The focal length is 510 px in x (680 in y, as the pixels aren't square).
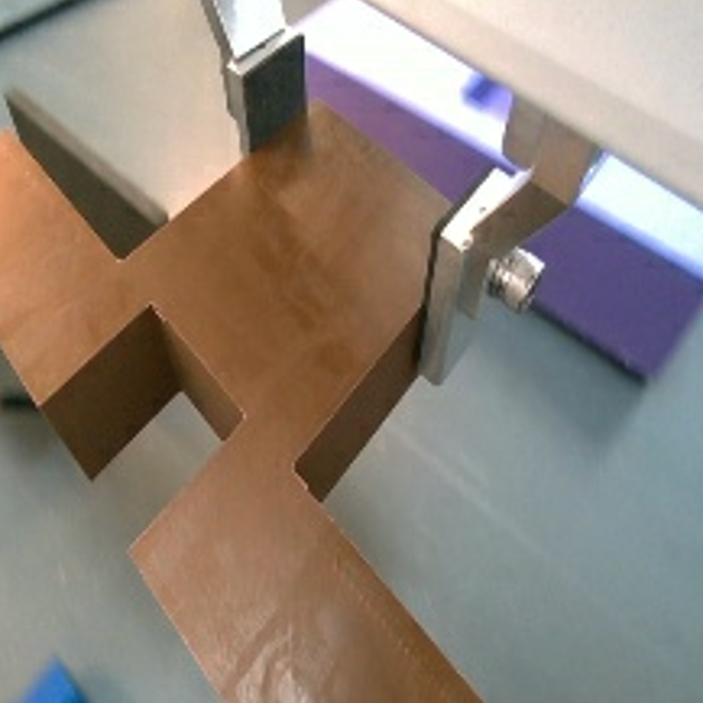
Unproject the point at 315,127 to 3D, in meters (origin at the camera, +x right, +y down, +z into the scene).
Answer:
(-0.011, -0.051, 0.154)

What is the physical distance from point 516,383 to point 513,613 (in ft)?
0.282

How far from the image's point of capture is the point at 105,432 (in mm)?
127

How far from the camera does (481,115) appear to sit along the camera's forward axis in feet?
0.854

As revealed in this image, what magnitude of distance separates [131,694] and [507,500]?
155mm

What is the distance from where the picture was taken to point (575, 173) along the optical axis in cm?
9.6

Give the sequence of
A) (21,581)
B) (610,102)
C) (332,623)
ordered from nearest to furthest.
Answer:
(610,102)
(332,623)
(21,581)

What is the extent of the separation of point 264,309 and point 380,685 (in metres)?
0.068

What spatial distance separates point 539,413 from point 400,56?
163 millimetres

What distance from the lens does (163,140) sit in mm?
322

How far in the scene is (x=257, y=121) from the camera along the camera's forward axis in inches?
5.76

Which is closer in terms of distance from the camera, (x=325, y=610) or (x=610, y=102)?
(x=610, y=102)

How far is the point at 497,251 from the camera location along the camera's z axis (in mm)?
111

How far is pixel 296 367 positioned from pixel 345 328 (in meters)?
0.014

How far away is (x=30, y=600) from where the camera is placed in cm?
17.7

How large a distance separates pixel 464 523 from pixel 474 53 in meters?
0.161

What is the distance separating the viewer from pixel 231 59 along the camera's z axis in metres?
0.138

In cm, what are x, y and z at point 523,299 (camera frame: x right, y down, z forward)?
(3.8, -0.9, 11.5)

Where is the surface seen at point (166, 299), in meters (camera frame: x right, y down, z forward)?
(-0.046, -0.010, 0.123)

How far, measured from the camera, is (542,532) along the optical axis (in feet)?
0.688

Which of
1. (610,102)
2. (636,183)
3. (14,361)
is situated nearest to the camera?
(610,102)

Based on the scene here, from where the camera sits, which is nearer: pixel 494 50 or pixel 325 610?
pixel 494 50

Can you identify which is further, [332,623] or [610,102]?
[332,623]
